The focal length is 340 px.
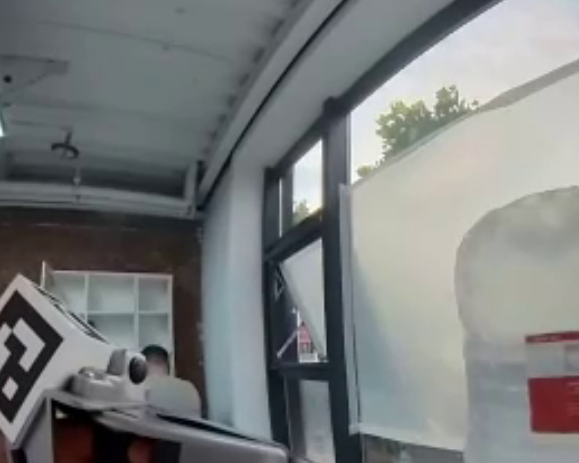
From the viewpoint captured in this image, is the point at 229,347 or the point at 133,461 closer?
the point at 133,461

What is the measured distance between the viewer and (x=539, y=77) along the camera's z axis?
90.7 centimetres

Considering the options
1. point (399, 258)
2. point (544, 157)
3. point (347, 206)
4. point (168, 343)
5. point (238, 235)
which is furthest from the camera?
point (168, 343)

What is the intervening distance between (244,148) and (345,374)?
1.723 m

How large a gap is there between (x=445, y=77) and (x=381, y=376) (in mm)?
1316

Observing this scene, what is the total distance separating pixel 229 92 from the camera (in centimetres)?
242.8

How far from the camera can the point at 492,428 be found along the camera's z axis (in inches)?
10.12

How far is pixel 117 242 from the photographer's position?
3157 millimetres

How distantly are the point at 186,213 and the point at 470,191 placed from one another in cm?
273.5

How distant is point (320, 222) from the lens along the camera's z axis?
186.7 centimetres

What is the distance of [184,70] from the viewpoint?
87.12 inches

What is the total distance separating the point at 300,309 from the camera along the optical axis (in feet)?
7.125

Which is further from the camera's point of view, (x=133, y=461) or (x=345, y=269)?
(x=345, y=269)

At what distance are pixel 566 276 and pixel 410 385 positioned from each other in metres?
1.118

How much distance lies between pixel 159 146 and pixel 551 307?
3.096 metres

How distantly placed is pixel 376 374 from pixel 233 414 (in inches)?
48.35

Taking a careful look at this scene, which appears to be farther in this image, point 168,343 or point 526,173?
point 168,343

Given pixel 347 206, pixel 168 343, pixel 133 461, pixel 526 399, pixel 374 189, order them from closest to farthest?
pixel 133 461 < pixel 526 399 < pixel 374 189 < pixel 347 206 < pixel 168 343

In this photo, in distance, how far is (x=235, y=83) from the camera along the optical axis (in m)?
2.351

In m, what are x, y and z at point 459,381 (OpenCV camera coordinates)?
(0.557, 0.498, 0.967)

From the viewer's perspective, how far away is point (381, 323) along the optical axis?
1.400 m

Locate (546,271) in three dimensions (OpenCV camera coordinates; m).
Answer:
(0.235, 0.025, 0.255)

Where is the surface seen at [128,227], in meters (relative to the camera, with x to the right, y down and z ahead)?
(-1.444, -0.088, 3.247)
